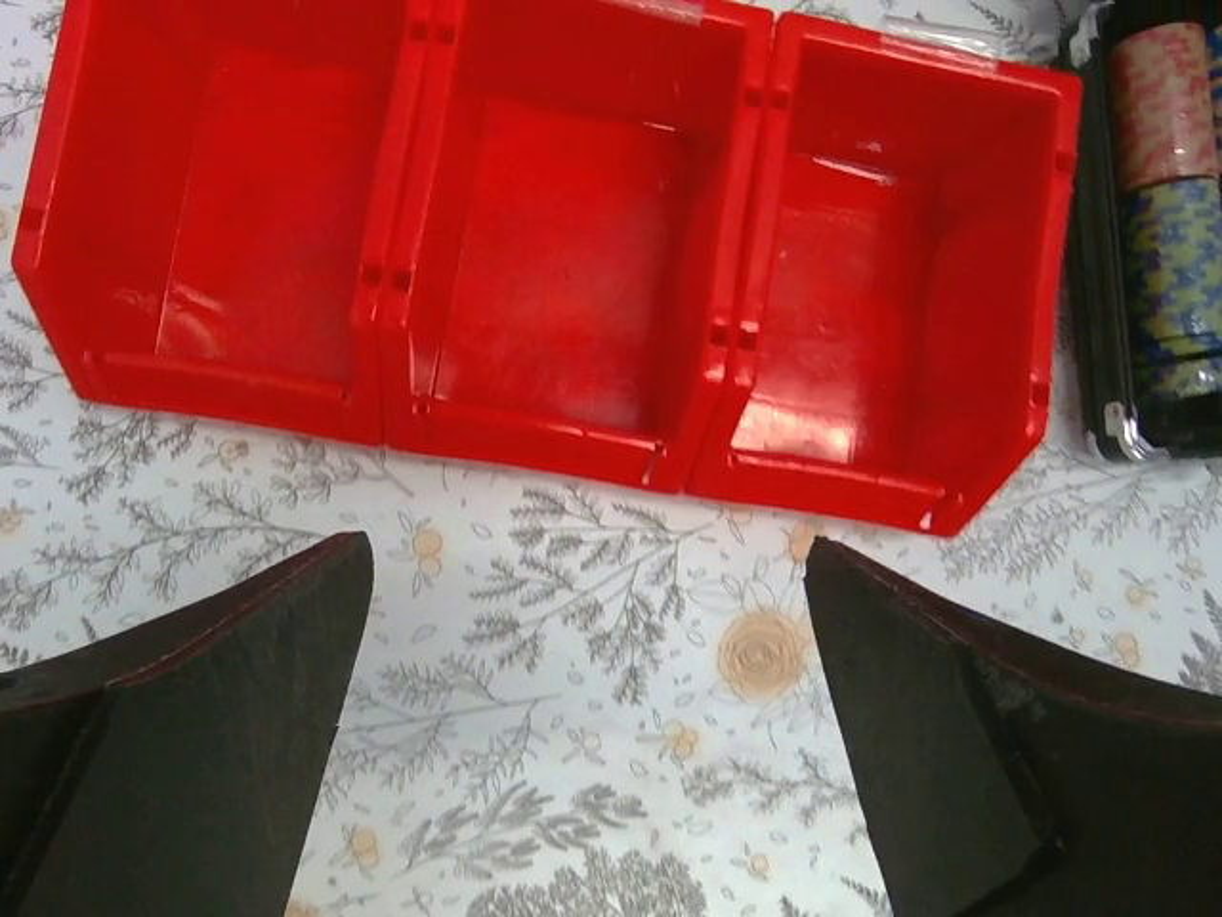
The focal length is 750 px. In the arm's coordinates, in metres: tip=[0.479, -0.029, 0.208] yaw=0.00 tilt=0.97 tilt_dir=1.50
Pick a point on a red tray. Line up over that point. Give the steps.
Red tray: pixel (736, 258)
Where the gripper would land: (550, 544)
Offset right in the picture ≈ 0.060 m
Offset up in the picture ≈ 0.101 m
Picture right, in the arm's axes = (cos(yaw), sin(yaw)) = (cos(0.00), sin(0.00)) = (1.000, 0.000)
Picture up, in the arm's axes = (-sin(yaw), cos(yaw)) = (0.000, 1.000)
Move = offset right × picture right + offset up × picture up = 0.060 × (1.000, 0.000) + 0.101 × (0.000, 1.000) = (0.060, 0.101) m
Goal = tip + move = (0.479, -0.029) + (0.060, 0.101) = (0.539, 0.072) m
Length of the move = √(0.060² + 0.101²) = 0.117 m
Already lined up (within 0.02 m)? 0.117 ≥ 0.02, so no
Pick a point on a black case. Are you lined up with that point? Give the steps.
Black case: pixel (1180, 430)
Where the gripper would land: (550, 544)
Offset right in the picture ≈ 0.272 m
Offset up in the picture ≈ 0.051 m
Picture right, in the arm's axes = (cos(yaw), sin(yaw)) = (cos(0.00), sin(0.00)) = (1.000, 0.000)
Picture up, in the arm's axes = (-sin(yaw), cos(yaw)) = (0.000, 1.000)
Move = offset right × picture right + offset up × picture up = 0.272 × (1.000, 0.000) + 0.051 × (0.000, 1.000) = (0.272, 0.051) m
Goal = tip + move = (0.479, -0.029) + (0.272, 0.051) = (0.751, 0.022) m
Length of the move = √(0.272² + 0.051²) = 0.277 m
Lined up (within 0.02 m)? 0.277 ≥ 0.02, so no
